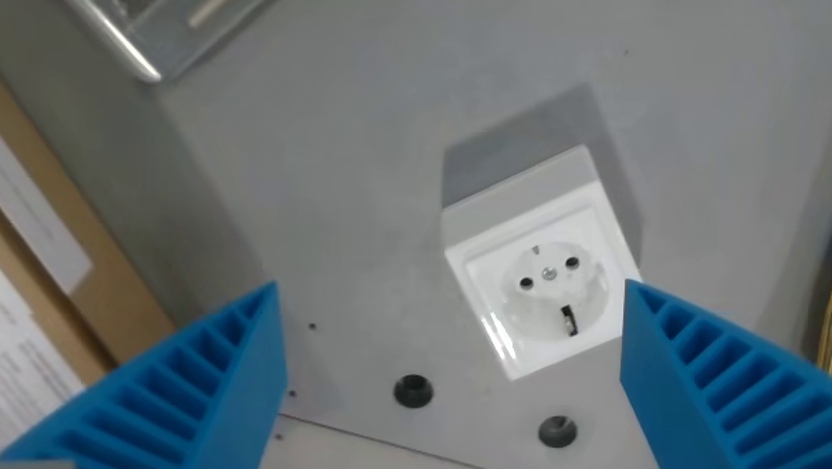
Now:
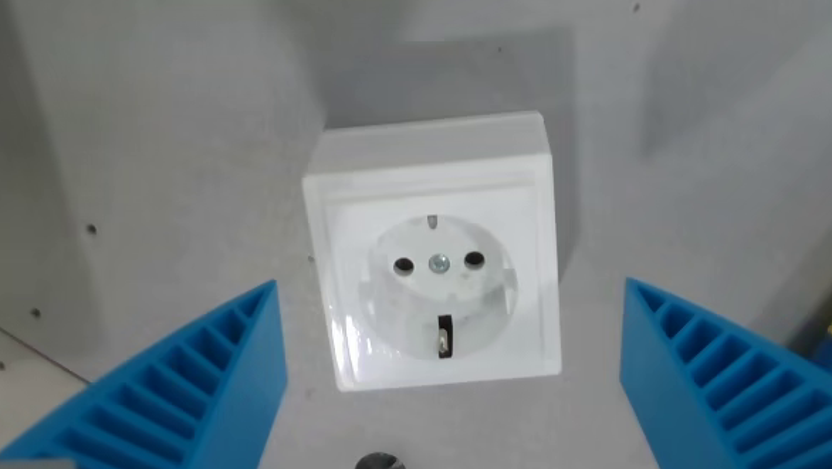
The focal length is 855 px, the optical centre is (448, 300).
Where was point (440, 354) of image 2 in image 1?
[570, 333]
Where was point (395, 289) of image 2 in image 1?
[526, 300]
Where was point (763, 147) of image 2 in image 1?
[753, 112]
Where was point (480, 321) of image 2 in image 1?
[590, 302]
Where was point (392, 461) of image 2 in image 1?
[563, 420]
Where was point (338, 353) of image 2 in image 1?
[501, 355]
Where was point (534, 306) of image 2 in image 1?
[622, 281]
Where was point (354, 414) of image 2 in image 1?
[525, 395]
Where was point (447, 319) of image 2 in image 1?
[567, 308]
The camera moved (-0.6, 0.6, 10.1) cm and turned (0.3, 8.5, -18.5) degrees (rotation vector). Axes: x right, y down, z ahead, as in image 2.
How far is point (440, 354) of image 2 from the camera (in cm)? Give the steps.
In image 1: (570, 333)
Lens distortion: small
Corrected for the turn = (570, 333) rotated by (-0.3, -8.5, 18.5) degrees = (427, 354)
Parallax in x = 427 - 440 = -13 px
Pixels from centre = 427 - 448 = -21 px
Depth = (focal length * move right - pixels from centre * move ahead) / parallax = (855 * (-0.6) - (-21) * 10.1) / (-13) = (-513 - (-212.1)) / (-13) = -300.9 / (-13) = 23.1 cm
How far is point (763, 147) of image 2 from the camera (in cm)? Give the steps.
In image 1: (753, 112)
Lens distortion: small
Corrected for the turn = (753, 112) rotated by (-0.3, -8.5, 18.5) degrees = (659, 207)
Parallax in x = 659 - 763 = -104 px
Pixels from centre = 659 - 448 = 211 px
Depth = (focal length * move right - pixels from centre * move ahead) / parallax = (855 * (-0.6) - 211 * 10.1) / (-104) = (-513 - 2131.1) / (-104) = -2644.1 / (-104) = 25.4 cm
